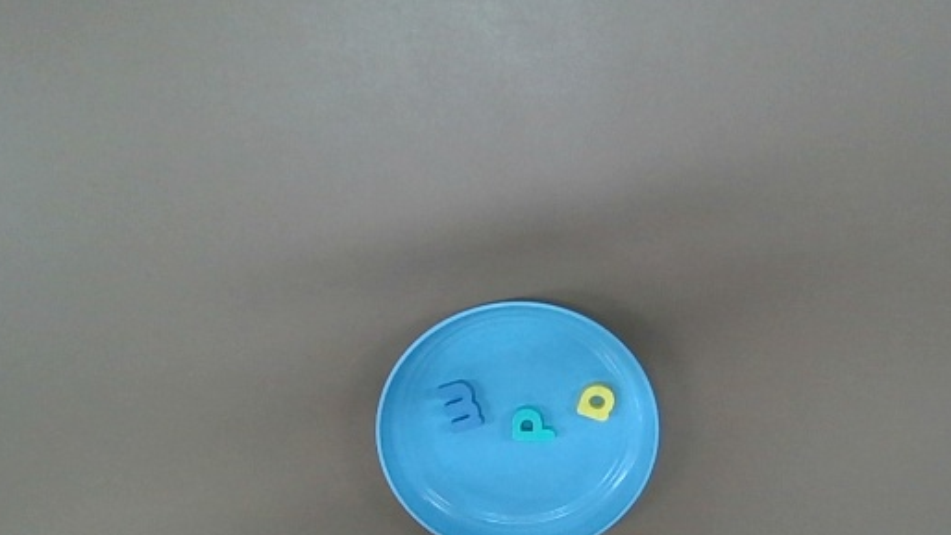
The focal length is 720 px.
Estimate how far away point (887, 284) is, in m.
0.499
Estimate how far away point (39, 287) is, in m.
0.486
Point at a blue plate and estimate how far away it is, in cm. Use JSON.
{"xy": [517, 423], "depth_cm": 51.2}
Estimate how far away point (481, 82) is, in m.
0.453
